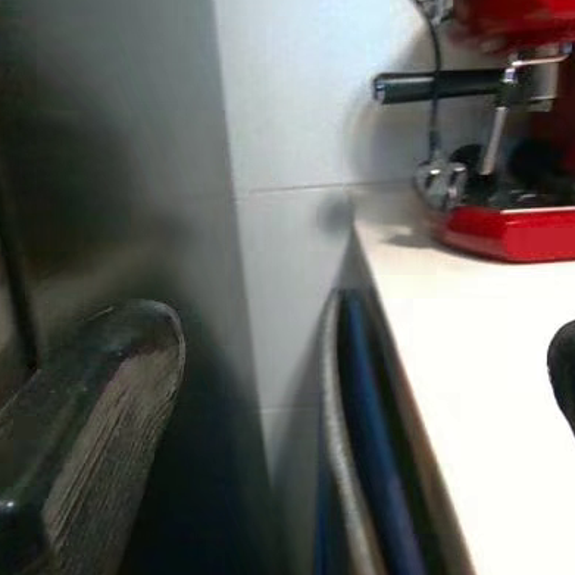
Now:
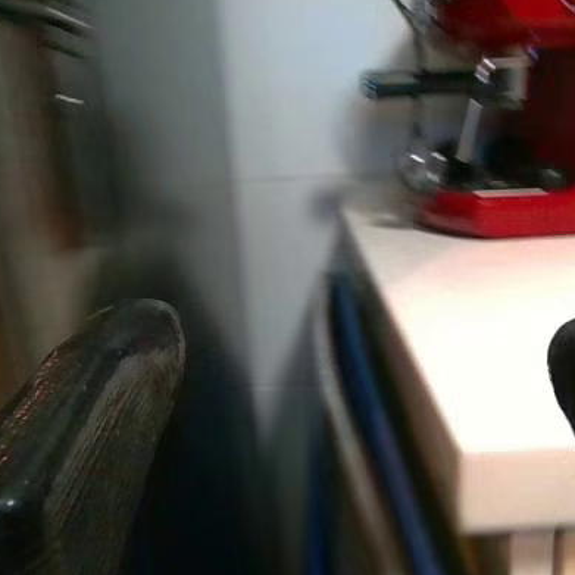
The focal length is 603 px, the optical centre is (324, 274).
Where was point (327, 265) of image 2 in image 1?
[337, 282]
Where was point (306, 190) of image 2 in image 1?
[315, 201]
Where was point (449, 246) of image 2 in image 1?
[470, 268]
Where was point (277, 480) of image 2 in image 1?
[286, 507]
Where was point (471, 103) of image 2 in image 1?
[495, 107]
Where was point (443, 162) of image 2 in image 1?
[464, 174]
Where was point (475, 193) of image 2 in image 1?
[499, 210]
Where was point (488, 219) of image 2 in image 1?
[515, 240]
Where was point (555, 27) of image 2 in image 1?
out of view
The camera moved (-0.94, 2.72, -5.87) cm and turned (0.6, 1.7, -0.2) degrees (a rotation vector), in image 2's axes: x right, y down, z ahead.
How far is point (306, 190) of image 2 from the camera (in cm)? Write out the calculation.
In image 1: (315, 201)
Lens distortion: small
Corrected for the turn = (315, 201) rotated by (-0.6, -1.7, 0.2) degrees = (297, 207)
Shift in y = 207 - 190 = 17 px
Pixels from centre = 207 - 274 = -67 px
Depth = (focal length × move down - pixels from centre × move ahead) / shift = (603 × 2.72 - (-67) × (-5.87)) / 17 = (1640.16 - 393.29) / 17 = 1246.87 / 17 = 73.3 cm
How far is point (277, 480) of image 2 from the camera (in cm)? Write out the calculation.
In image 1: (286, 507)
Lens distortion: small
Corrected for the turn = (286, 507) rotated by (-0.6, -1.7, 0.2) degrees = (267, 515)
Shift in y = 515 - 480 = 35 px
Pixels from centre = 515 - 274 = 241 px
Depth = (focal length × move down - pixels from centre × move ahead) / shift = (603 × 2.72 - 241 × (-5.87)) / 35 = (1640.16 - (-1414.67)) / 35 = 3054.83 / 35 = 87.3 cm
